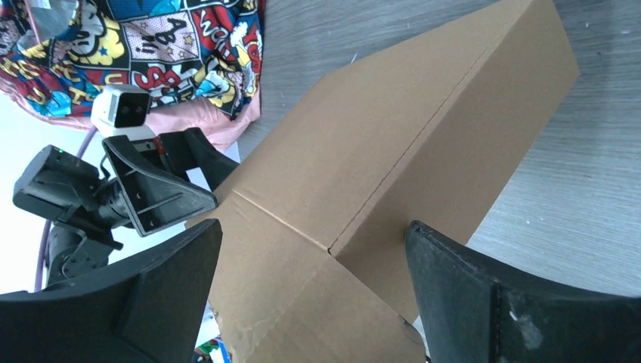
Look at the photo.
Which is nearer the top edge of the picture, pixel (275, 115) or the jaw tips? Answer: Pixel (275, 115) is closer to the top edge than the jaw tips.
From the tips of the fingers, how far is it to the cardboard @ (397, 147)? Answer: Looks like 5.7 centimeters.
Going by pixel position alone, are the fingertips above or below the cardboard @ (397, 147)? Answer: In the 2D image, the fingertips are below the cardboard @ (397, 147).
